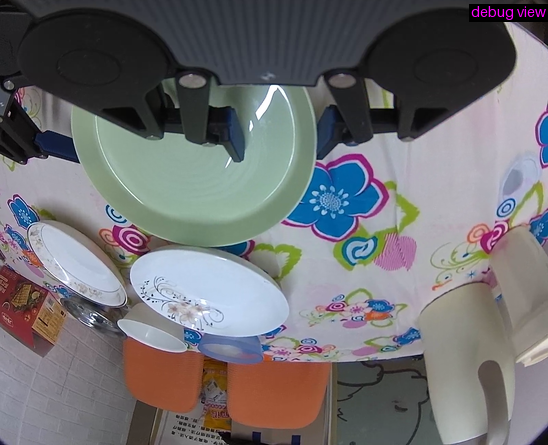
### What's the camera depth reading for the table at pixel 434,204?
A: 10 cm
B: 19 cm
B

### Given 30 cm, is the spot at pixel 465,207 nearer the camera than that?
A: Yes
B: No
A

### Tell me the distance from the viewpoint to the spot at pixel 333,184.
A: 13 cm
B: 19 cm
B

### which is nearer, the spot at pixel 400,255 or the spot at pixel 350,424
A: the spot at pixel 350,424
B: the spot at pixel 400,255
B

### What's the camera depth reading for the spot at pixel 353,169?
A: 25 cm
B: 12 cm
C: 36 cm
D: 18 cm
D

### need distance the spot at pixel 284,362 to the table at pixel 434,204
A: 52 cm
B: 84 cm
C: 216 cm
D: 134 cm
B

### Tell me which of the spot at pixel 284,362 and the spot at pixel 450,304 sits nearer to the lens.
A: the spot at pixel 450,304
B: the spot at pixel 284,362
A

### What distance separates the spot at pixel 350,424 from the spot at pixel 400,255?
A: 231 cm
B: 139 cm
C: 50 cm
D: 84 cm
B

